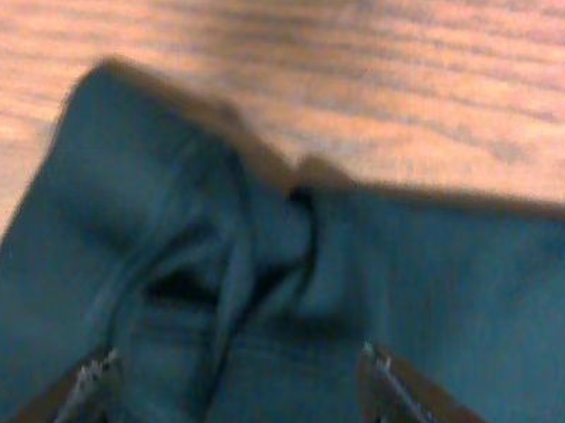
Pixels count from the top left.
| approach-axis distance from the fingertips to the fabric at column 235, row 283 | 0.099 meters |
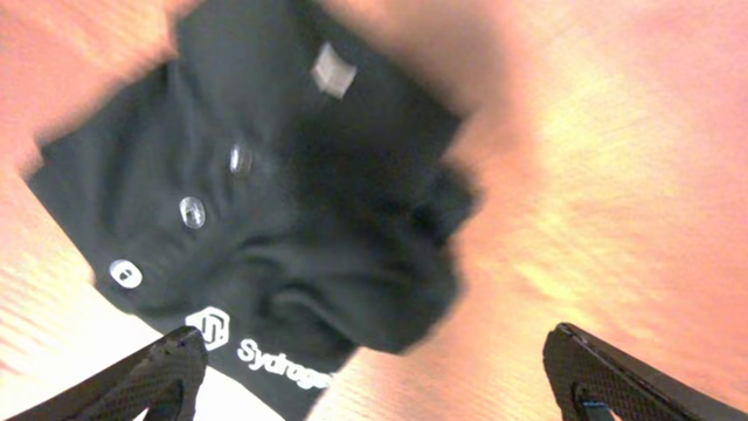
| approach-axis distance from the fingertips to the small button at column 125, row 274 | 0.125 meters |
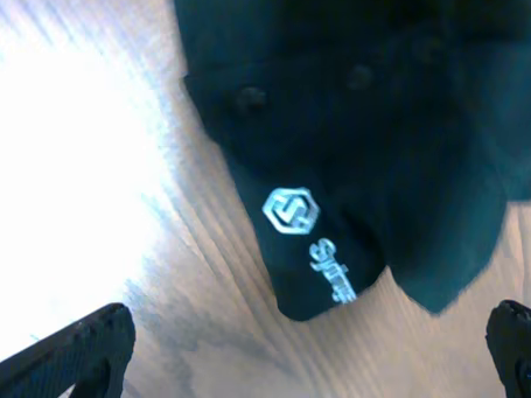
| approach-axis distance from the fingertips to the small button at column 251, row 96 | 0.097 meters |
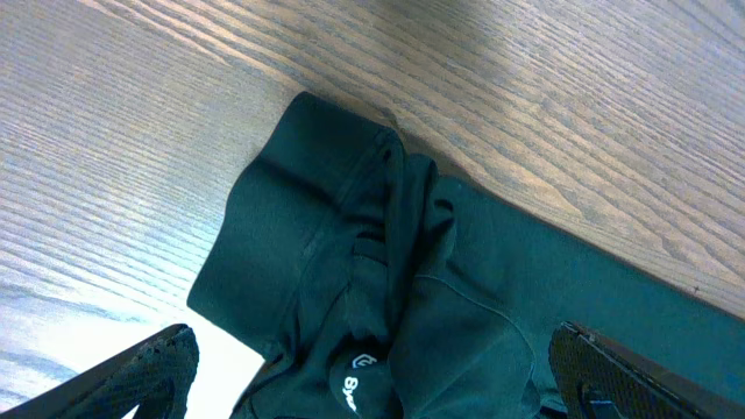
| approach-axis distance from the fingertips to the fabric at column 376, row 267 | 0.142 meters |
